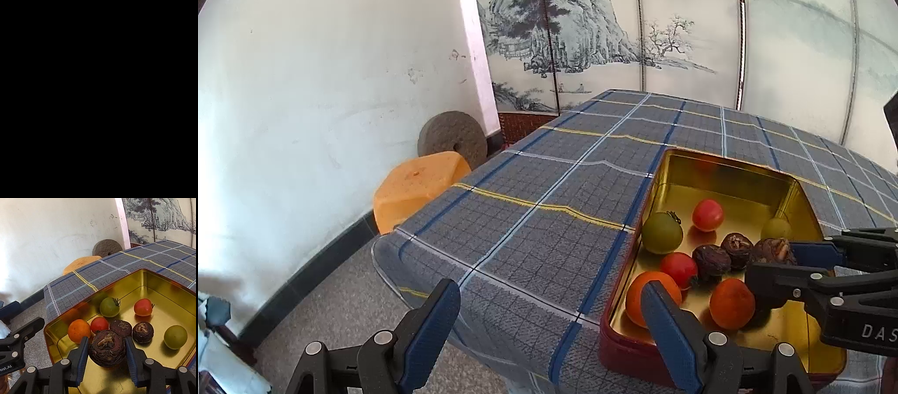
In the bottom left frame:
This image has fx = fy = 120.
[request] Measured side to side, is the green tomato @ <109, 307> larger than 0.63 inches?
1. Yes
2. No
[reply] 1
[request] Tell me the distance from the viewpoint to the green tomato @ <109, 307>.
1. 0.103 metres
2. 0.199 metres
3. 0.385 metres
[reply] 2
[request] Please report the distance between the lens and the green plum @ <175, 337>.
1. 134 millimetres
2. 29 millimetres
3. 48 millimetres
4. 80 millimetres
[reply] 1
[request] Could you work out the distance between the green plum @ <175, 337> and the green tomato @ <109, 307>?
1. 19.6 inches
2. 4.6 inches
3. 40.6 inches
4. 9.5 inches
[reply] 2
